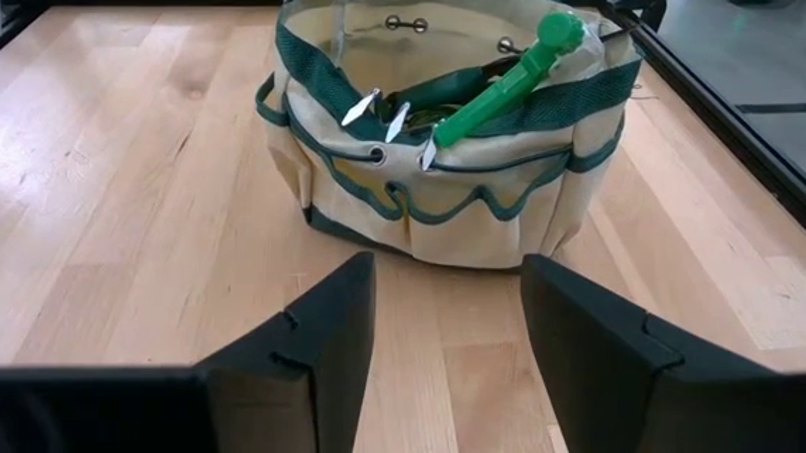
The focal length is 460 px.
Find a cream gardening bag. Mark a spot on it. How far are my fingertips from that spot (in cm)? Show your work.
Where the fingertips would meet: pixel (456, 277), depth: about 10.9 cm
Cream gardening bag: pixel (490, 208), depth: about 23.3 cm
Ahead = object depth - fingertip depth = 23.3 - 10.9 = 12.4 cm
Right of the fingertips: about 2.9 cm
Down from the fingertips: about -1.4 cm
Straight-line distance = sqrt(ahead^2 + right^2 + down^2) = sqrt(12.4^2 + 2.9^2 + (-1.4)^2) = 12.8 cm
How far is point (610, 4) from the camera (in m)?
0.604
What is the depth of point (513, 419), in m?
0.233
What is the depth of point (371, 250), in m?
0.308
